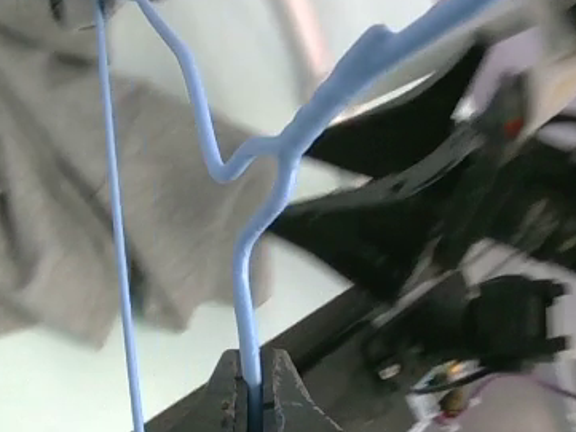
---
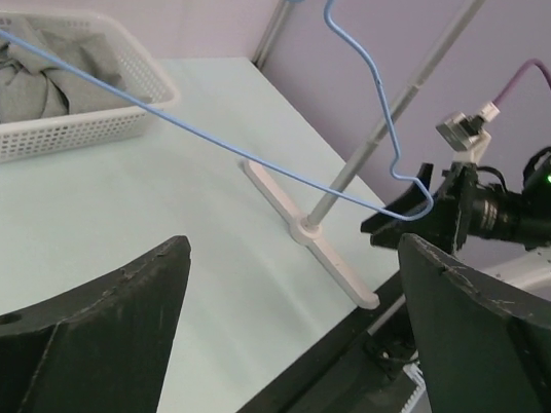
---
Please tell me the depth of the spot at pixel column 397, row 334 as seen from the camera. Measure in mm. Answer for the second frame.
684 mm.

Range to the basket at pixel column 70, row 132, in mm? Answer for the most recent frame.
609 mm.

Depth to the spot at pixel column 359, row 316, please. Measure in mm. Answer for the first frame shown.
600 mm.

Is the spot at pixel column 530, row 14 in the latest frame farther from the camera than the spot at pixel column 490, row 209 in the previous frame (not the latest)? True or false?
True.

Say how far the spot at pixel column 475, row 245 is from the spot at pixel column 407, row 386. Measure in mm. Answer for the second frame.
410 mm.

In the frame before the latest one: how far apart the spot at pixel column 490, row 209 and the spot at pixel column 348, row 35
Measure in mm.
439 mm.

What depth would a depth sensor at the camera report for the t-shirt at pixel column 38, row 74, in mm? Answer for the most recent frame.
613 mm.

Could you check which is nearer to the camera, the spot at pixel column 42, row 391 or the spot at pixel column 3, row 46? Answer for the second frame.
The spot at pixel column 42, row 391.

